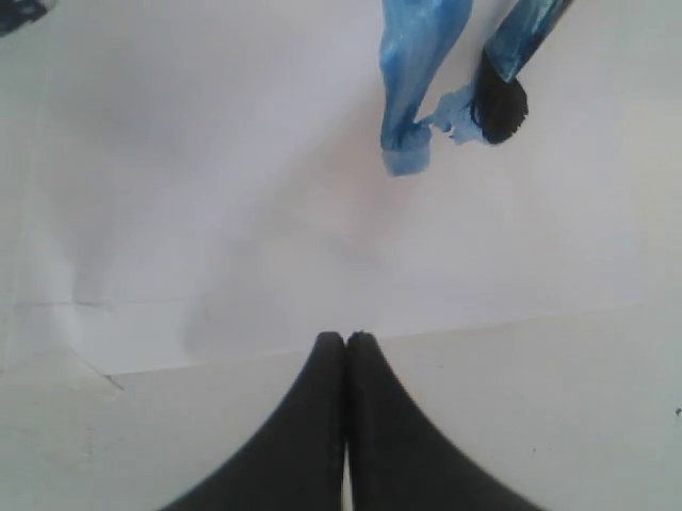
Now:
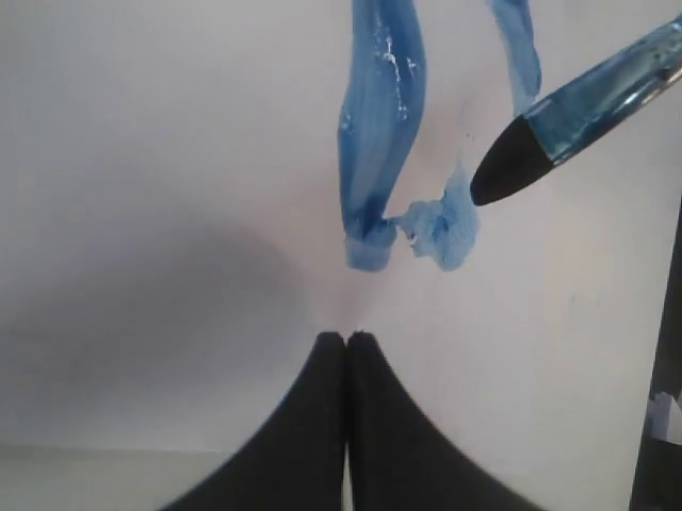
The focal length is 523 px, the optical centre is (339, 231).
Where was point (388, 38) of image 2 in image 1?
out of view
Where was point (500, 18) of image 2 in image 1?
out of view
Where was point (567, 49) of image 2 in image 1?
out of view
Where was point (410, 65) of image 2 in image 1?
out of view
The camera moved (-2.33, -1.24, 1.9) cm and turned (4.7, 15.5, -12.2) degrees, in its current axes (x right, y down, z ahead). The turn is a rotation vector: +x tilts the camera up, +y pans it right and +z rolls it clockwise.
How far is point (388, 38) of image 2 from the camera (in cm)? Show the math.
Match in image 1: out of view, so can't triangulate
Estimated depth ≈ 17.2 cm
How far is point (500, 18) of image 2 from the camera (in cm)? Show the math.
Match in image 1: out of view, so can't triangulate
Estimated depth ≈ 21.7 cm
